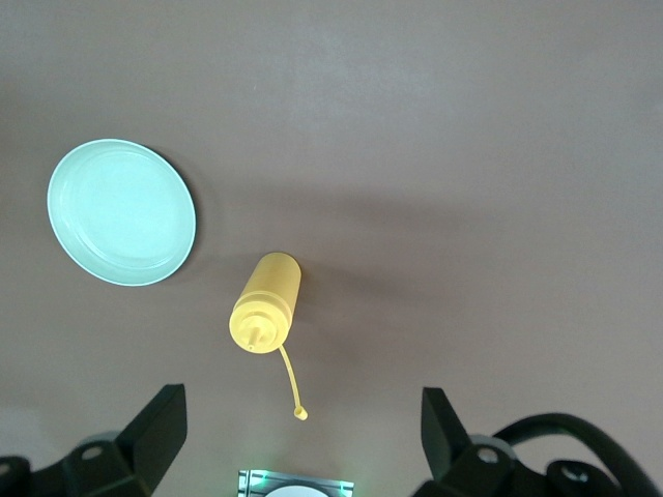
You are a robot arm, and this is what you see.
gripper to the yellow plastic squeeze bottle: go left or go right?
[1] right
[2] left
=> 2
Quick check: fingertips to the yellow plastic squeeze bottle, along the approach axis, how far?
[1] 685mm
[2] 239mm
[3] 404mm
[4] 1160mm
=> 2
